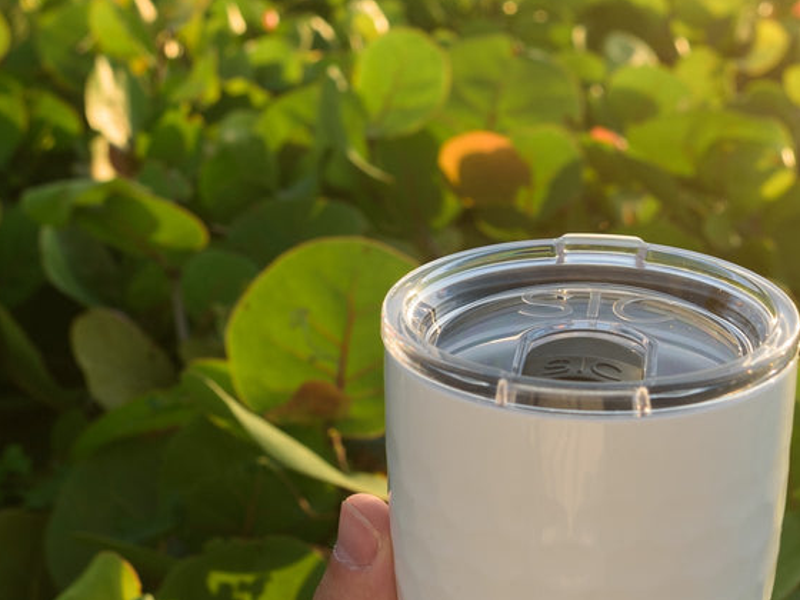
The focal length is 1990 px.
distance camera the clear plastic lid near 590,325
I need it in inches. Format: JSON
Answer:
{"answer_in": 17.3}
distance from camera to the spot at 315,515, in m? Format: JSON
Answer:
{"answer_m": 0.672}
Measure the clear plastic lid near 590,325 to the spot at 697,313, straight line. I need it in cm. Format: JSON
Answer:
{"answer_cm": 2.9}
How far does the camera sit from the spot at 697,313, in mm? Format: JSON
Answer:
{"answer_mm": 451}
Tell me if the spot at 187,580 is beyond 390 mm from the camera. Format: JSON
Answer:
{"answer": true}
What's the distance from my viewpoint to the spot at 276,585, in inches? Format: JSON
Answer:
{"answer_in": 24.9}
